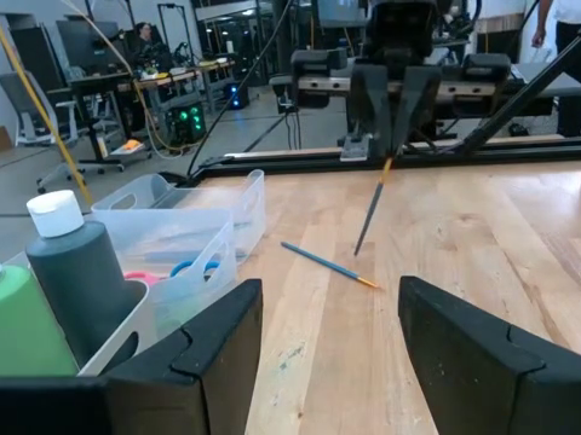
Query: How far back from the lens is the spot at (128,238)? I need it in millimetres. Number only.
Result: 472
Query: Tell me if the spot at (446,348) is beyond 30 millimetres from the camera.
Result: Yes.
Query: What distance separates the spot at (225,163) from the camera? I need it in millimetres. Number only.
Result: 846
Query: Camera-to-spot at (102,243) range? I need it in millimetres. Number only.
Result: 261
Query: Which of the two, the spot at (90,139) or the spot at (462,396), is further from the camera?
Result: spot at (90,139)
